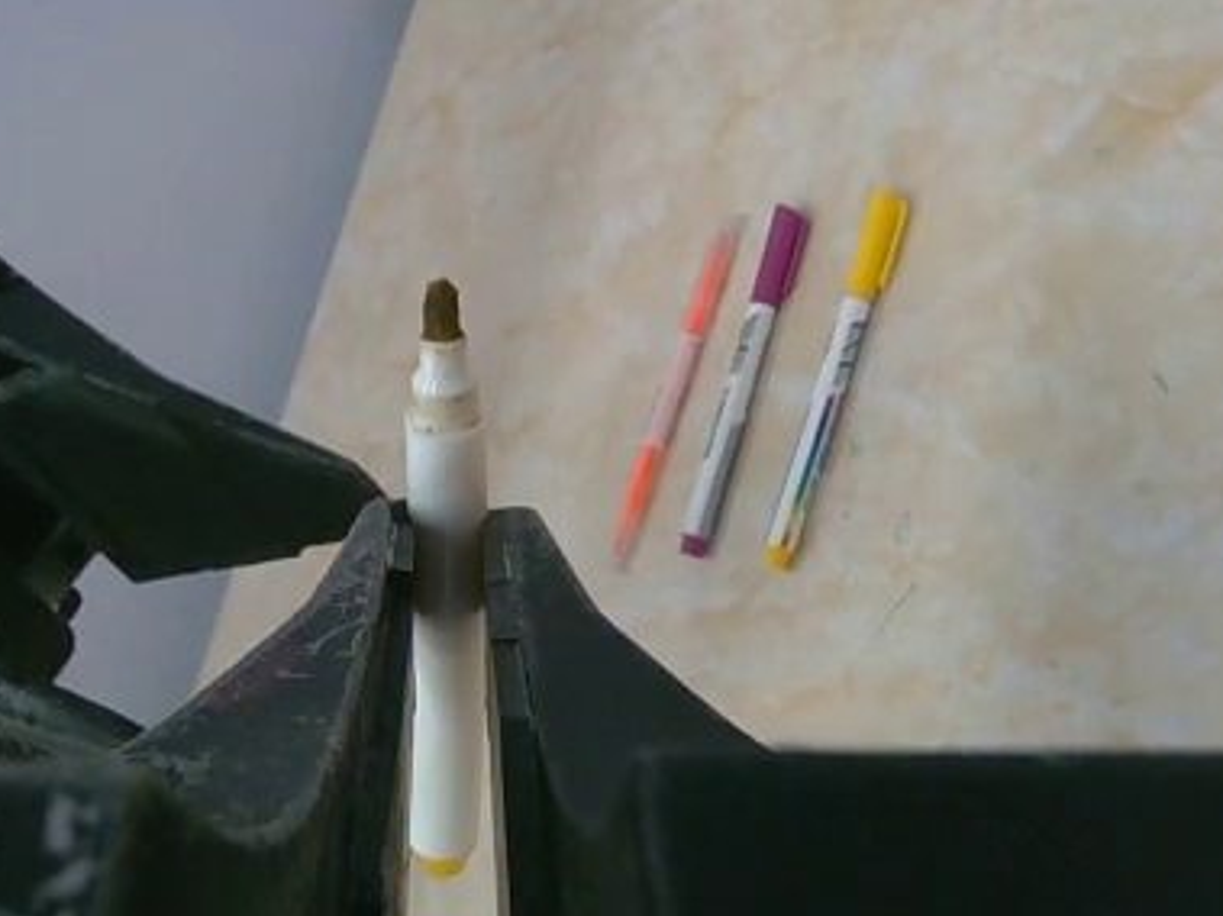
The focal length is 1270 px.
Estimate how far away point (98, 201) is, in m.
0.834
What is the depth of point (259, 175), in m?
0.895
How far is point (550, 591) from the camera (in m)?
0.117
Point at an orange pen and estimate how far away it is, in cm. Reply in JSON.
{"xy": [724, 249], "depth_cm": 52.5}
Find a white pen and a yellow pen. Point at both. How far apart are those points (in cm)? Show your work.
White pen: pixel (788, 227), depth ≈ 48.8 cm
Yellow pen: pixel (889, 211), depth ≈ 45.0 cm
Difference across the image ≈ 2.7 cm
Depth difference = 48.8 − 45.0 = 3.8 cm
Total distance = √(difference across the image² + depth difference²) = √(2.7² + 3.8²) = 4.7 cm
